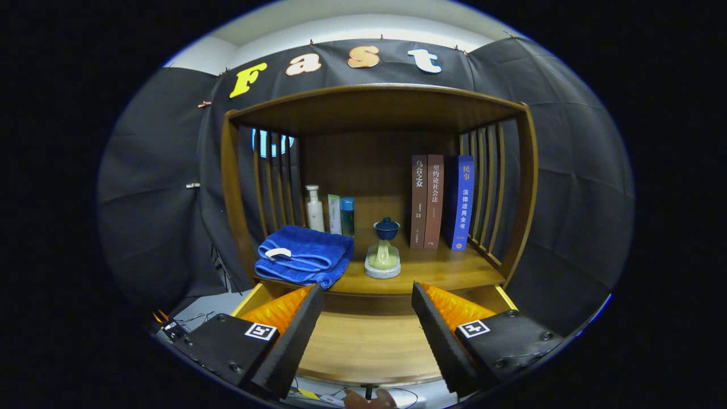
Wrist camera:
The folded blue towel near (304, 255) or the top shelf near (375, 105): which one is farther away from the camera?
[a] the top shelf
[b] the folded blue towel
b
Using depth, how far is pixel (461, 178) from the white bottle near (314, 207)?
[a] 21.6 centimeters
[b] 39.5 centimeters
b
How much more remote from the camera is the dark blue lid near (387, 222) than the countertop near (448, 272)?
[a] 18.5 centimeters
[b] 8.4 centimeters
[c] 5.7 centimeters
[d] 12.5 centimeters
a
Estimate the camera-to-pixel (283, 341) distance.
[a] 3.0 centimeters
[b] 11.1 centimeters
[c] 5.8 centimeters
c
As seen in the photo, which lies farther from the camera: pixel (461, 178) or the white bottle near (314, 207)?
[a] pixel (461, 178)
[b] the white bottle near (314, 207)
b
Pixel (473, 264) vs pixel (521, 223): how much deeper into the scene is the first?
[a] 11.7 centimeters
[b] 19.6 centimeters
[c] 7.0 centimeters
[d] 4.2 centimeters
a
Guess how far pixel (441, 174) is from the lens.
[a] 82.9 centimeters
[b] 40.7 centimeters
b
